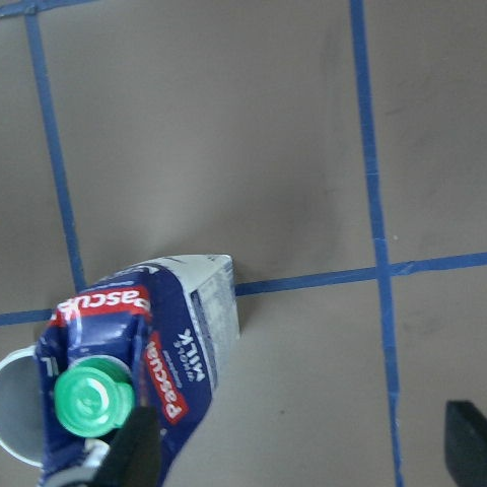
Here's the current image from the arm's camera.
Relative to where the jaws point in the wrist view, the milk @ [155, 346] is 0.3 centimetres up.
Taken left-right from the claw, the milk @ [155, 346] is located 6.5 centimetres left.
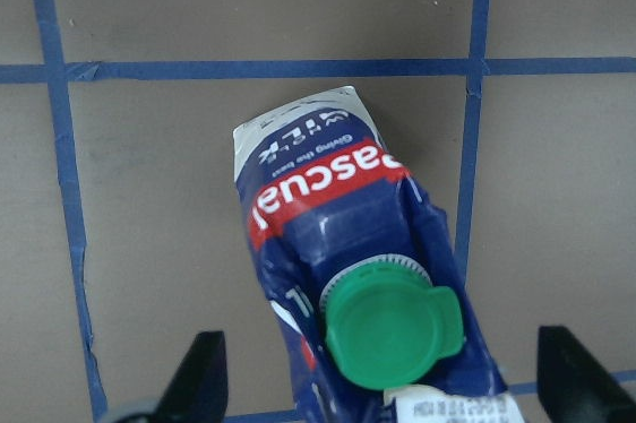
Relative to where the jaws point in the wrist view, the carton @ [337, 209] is 4.5 centimetres up.
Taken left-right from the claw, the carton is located 1.3 centimetres left.
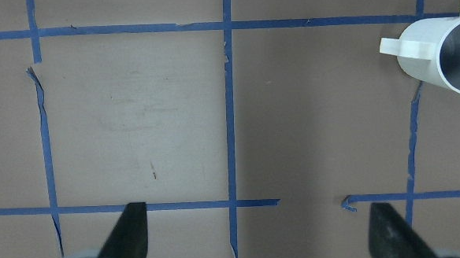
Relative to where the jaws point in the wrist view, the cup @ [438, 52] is 6.4 centimetres up.
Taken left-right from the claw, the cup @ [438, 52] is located 19.9 centimetres right.
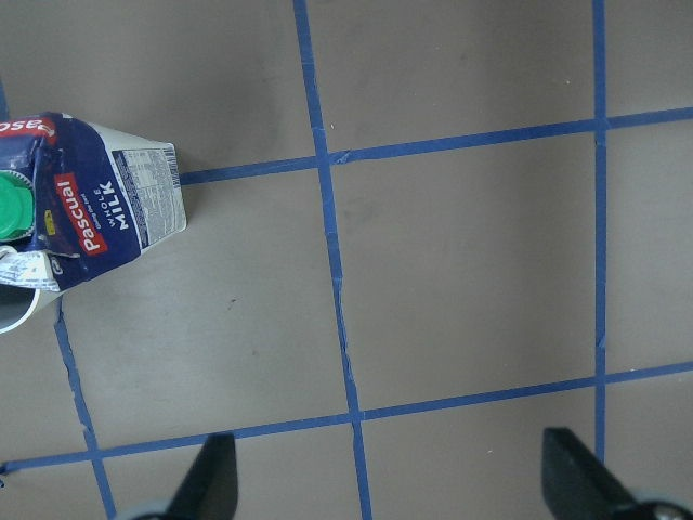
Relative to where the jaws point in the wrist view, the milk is 8.1 centimetres up.
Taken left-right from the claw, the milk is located 15.7 centimetres left.
